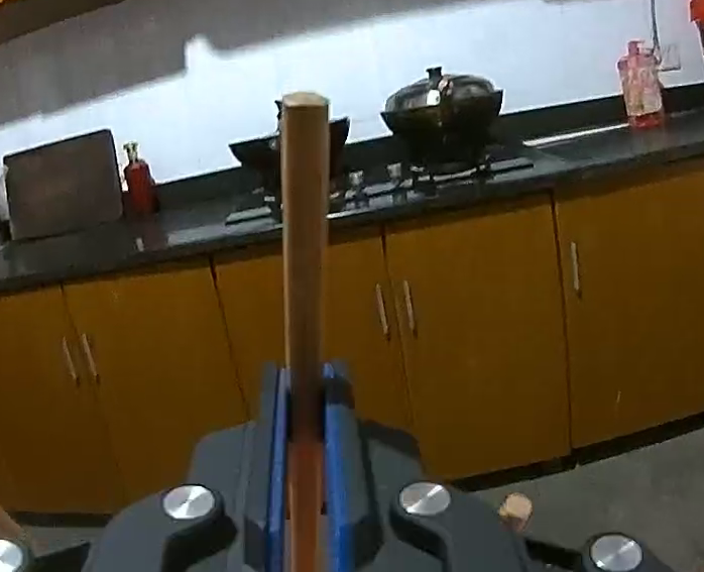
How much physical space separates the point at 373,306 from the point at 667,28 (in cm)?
133.6

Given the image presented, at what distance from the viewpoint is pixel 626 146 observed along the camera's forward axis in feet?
4.497

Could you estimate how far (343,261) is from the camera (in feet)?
4.353

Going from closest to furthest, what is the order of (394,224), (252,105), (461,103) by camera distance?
(394,224)
(461,103)
(252,105)

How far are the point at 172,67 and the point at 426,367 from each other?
117.0cm

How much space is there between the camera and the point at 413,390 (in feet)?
4.619

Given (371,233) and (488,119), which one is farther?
(488,119)

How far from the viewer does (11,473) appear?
4.963 ft

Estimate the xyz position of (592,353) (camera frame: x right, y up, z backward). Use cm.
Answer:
(56.6, -16.6, -138.0)

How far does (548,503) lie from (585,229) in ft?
2.134

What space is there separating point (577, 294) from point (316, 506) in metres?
1.326

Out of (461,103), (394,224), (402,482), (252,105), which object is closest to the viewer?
(402,482)

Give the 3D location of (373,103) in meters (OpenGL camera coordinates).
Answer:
(0.068, 0.536, -1.774)

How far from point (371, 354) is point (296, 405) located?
4.214ft

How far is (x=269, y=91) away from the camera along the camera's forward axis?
1.771m

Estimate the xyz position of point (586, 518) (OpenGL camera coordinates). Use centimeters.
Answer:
(54.0, -53.7, -128.3)

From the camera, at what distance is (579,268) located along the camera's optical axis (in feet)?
4.338

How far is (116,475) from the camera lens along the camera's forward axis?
1493 mm

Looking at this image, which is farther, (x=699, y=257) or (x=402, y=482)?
(x=699, y=257)

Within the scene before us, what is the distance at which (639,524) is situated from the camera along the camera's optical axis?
1.210 m

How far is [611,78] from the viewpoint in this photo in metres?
1.733

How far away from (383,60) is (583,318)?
3.088 feet
